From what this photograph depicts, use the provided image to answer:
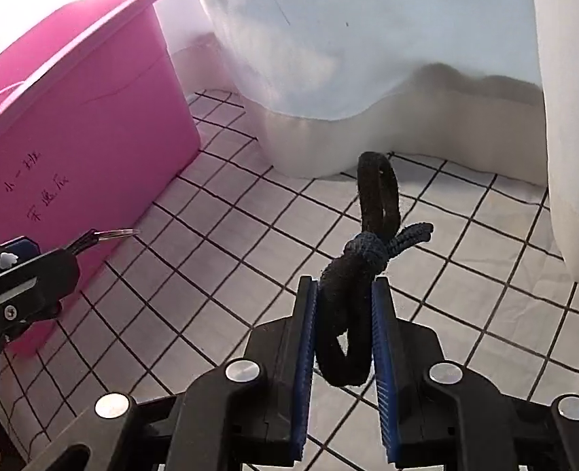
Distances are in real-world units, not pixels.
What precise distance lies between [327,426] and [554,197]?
0.680 ft

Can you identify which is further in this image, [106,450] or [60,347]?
[60,347]

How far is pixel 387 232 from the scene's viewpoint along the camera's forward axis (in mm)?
127

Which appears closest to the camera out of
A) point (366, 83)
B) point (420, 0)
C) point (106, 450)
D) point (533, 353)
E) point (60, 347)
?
point (106, 450)

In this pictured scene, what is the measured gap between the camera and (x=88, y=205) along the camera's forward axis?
1.103ft

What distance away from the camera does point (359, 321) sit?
4.42 inches

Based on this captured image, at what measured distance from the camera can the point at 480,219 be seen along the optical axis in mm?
295

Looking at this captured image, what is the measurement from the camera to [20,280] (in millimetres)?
130

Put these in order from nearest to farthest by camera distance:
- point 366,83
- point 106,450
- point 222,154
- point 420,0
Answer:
point 106,450 → point 420,0 → point 366,83 → point 222,154

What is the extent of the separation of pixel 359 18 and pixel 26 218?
293 mm

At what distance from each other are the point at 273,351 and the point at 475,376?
44mm

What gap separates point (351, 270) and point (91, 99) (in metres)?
0.28

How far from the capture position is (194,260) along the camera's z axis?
1.159 ft

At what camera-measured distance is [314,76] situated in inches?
11.32

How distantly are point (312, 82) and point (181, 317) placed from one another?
0.679 ft

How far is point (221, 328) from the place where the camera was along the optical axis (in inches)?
12.06

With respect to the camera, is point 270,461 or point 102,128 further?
point 102,128

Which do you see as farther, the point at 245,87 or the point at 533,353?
the point at 245,87

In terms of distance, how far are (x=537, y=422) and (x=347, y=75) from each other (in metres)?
0.27

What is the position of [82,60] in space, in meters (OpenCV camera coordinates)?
(-0.163, -0.128, 0.272)

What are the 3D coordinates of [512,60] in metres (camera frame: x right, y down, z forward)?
(0.154, -0.121, 0.242)

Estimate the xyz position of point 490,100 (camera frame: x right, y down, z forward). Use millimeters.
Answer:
(151, -101, 277)

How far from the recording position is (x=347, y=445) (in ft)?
0.76
